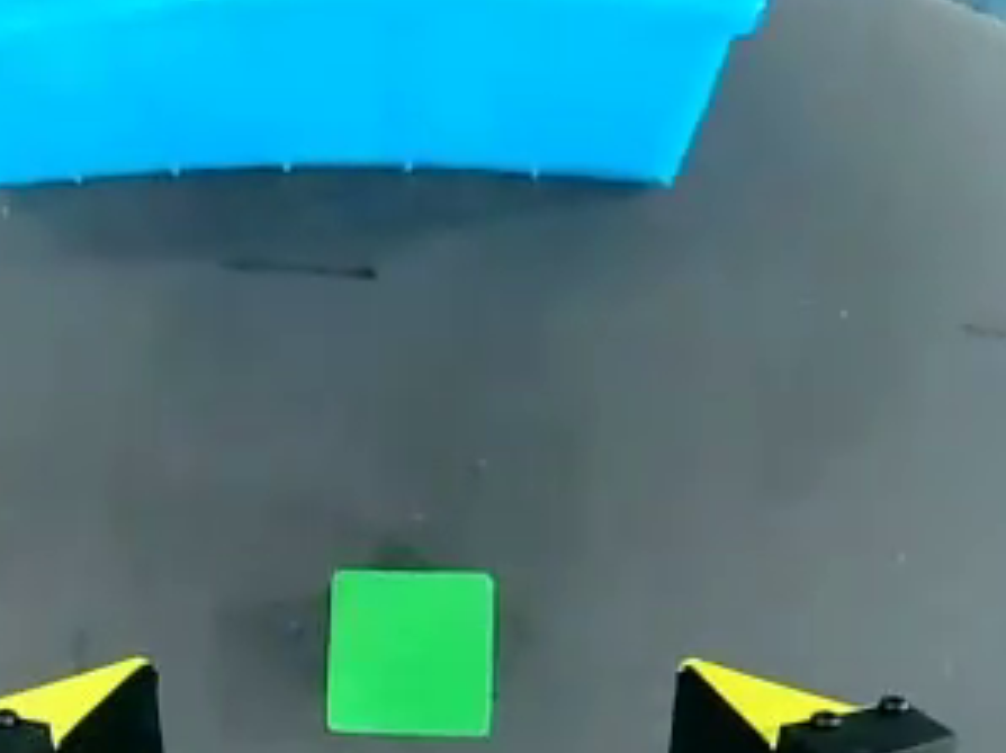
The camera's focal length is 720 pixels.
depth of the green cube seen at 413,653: 11.9 cm.
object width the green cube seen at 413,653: 2.9 cm.
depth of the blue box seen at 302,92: 15.7 cm.
